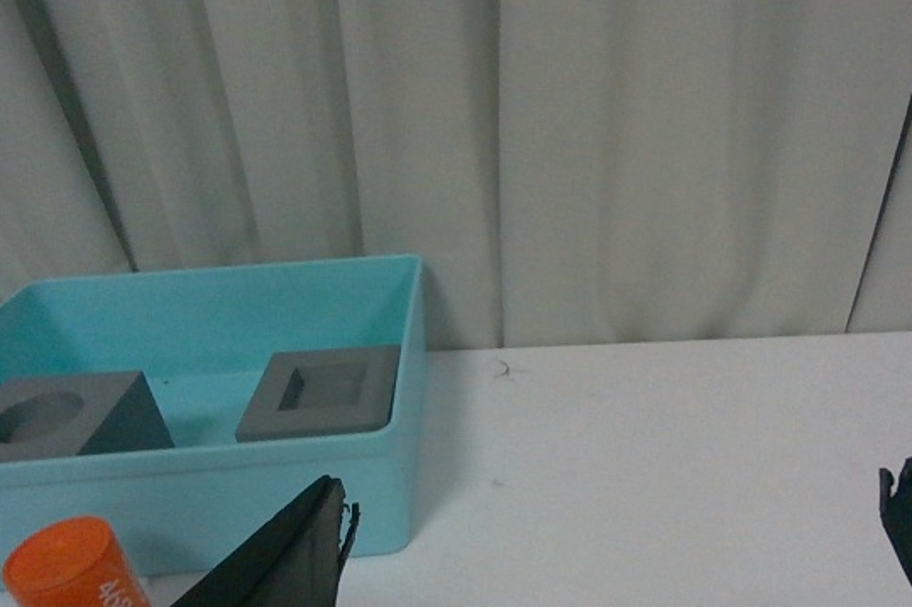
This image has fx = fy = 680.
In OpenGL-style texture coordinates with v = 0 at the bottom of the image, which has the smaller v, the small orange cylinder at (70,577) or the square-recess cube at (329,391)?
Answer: the small orange cylinder
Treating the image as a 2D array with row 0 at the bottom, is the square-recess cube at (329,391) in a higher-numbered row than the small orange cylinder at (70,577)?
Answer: yes
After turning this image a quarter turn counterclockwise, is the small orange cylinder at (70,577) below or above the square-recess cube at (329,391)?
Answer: below
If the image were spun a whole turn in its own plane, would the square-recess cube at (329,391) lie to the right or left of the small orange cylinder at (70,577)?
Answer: right
